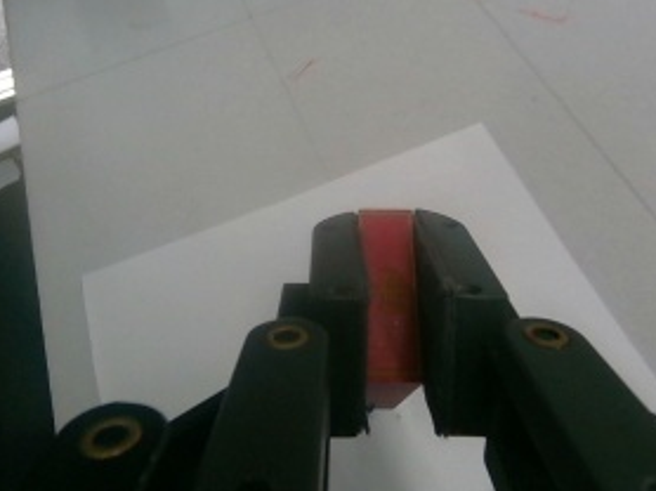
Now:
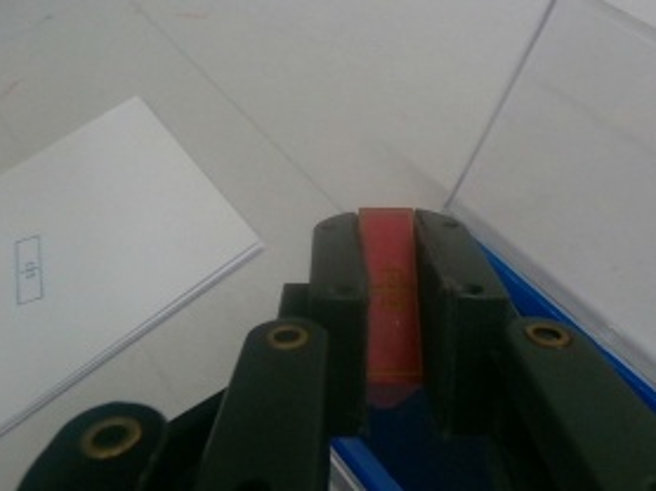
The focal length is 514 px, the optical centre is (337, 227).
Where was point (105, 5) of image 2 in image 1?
out of view
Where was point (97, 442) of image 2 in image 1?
on the gripper
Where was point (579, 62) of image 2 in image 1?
out of view
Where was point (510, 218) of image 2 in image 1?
out of view
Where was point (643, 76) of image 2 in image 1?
out of view
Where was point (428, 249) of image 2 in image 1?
on the gripper
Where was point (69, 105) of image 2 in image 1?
[382, 108]
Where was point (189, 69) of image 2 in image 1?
[543, 94]
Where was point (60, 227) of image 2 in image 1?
hidden
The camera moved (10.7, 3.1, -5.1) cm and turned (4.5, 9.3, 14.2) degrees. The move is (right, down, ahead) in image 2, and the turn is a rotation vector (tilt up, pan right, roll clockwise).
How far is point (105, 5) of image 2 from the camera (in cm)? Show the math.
In image 1: out of view, so can't triangulate
Depth by eye ≈ 29.0 cm
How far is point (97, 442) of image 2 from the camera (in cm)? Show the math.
In image 1: it moves with the camera, so can't triangulate
Depth by eye ≈ 5.7 cm
